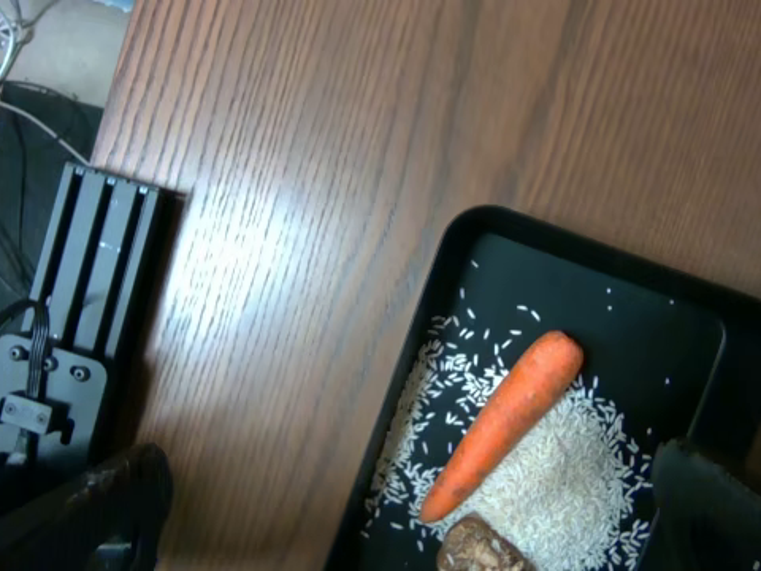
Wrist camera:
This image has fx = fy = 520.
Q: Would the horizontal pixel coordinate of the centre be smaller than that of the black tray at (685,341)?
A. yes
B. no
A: A
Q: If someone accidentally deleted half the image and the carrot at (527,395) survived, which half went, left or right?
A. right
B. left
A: B
